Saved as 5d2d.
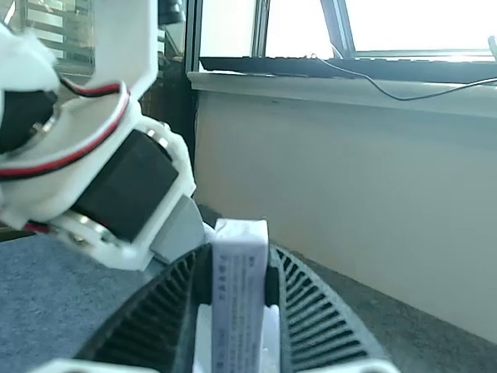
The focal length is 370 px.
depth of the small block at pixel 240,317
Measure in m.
0.120
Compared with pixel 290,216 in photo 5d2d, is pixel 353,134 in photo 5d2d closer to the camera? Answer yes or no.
Yes.
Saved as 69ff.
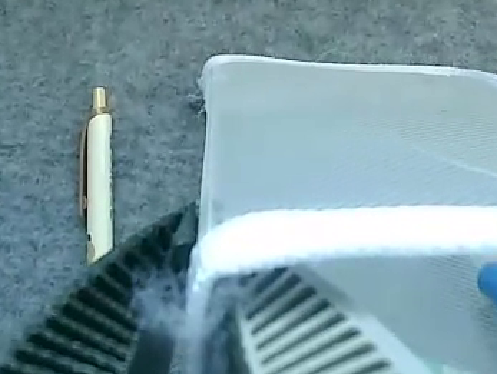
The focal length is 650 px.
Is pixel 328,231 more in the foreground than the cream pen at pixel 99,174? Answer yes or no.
Yes.
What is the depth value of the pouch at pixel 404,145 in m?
0.250
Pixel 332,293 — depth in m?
0.105
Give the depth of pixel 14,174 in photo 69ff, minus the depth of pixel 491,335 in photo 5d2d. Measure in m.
-0.120
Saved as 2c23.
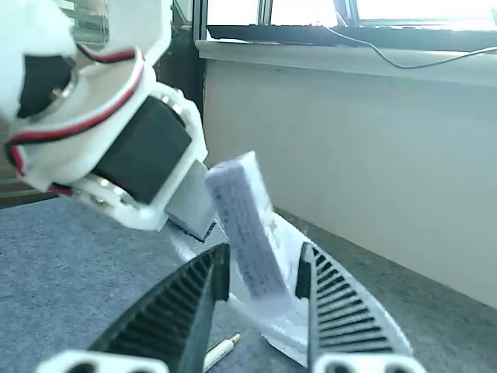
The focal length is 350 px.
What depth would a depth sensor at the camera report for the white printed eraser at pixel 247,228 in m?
0.121
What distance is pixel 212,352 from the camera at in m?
0.293
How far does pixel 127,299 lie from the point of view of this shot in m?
0.357
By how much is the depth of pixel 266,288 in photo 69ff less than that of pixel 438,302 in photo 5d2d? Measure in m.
0.322
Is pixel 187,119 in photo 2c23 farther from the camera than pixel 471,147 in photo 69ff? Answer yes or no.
No.
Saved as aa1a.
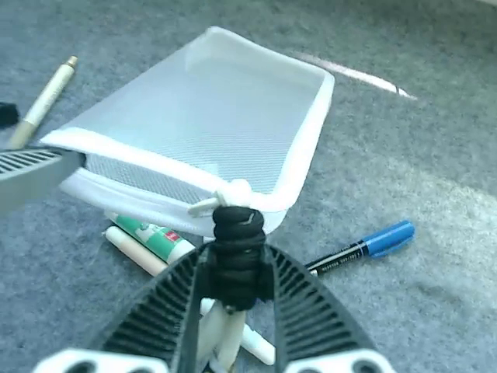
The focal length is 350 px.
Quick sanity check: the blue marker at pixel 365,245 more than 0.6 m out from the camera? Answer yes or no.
No.
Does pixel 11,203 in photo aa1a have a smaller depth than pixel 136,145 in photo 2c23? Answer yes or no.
No.
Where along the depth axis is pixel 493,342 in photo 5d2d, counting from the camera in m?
0.391
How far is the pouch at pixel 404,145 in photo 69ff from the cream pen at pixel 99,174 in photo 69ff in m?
0.123
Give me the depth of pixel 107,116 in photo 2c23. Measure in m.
0.098
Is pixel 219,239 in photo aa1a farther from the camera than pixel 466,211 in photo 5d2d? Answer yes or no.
No.
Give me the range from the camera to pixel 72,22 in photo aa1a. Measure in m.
0.339
